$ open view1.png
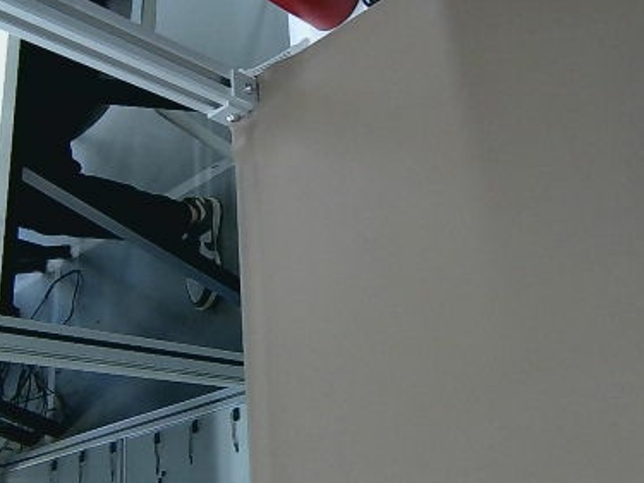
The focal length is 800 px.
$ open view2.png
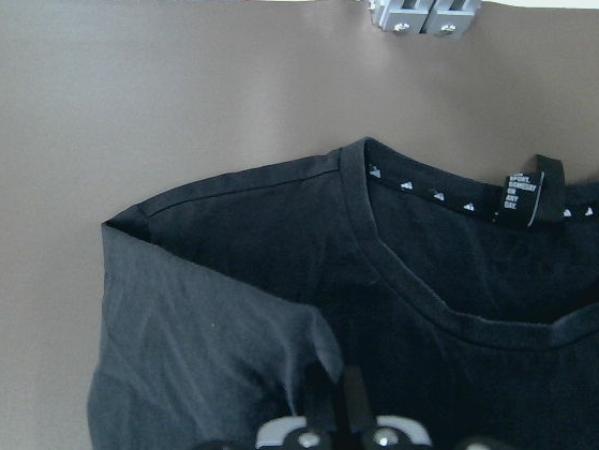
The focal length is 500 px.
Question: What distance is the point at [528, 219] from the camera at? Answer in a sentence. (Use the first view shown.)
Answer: The depth is 47.5 cm.

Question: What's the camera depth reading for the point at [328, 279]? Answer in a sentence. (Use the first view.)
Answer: Its depth is about 60.0 cm.

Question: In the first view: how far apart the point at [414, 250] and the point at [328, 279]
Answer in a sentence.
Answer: I'd say 8.6 cm.

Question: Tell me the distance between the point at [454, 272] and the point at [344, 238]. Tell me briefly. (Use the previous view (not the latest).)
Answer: Around 11.1 cm, point to point.

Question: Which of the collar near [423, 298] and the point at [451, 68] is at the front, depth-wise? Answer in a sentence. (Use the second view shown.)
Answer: The collar near [423, 298] is the nearer one.

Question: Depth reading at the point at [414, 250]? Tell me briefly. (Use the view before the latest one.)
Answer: Around 54.1 cm.

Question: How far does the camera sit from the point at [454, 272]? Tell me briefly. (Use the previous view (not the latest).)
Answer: 51.2 cm or so.

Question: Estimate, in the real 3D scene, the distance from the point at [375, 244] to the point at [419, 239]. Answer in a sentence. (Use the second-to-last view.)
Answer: They're about 4.3 cm apart.

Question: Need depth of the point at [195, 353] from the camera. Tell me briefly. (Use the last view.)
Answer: Depth: 23.0 cm.

